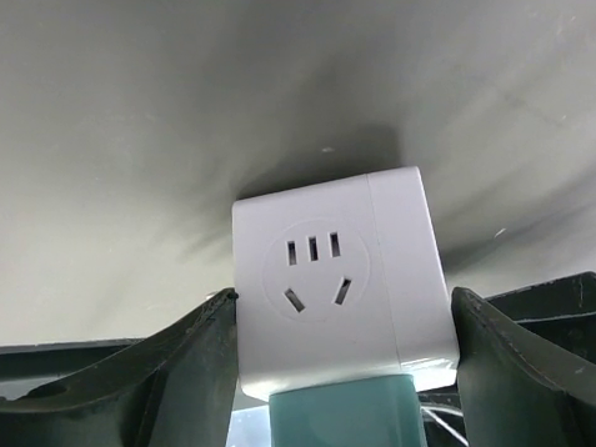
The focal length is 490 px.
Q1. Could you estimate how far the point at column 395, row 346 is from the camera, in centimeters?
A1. 12.4 centimeters

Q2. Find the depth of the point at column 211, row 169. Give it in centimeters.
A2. 14.1 centimeters

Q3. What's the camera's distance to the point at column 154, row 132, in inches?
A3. 4.8 inches

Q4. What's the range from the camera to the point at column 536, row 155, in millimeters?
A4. 185 millimeters

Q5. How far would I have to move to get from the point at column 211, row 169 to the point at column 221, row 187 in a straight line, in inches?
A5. 0.4 inches

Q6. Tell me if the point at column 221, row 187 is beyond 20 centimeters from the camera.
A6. no

